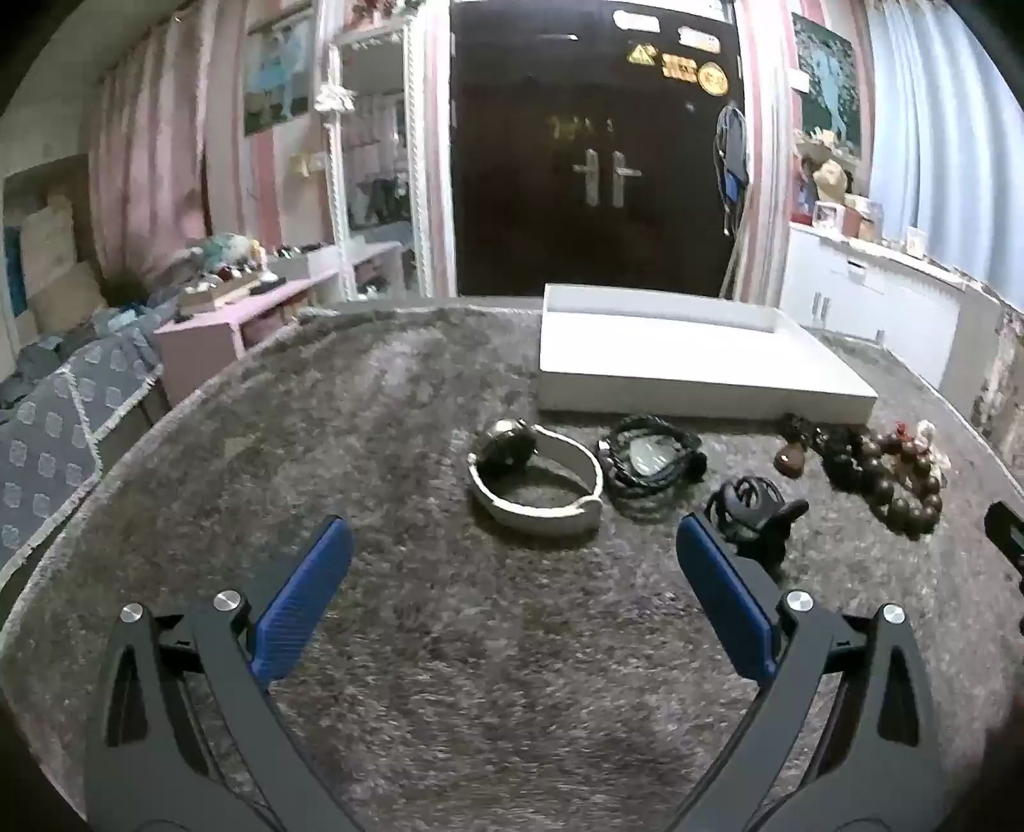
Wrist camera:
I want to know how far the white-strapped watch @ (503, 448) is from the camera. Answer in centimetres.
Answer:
It's 21.9 centimetres away.
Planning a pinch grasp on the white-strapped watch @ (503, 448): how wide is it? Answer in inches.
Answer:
Probably around 2.9 inches.
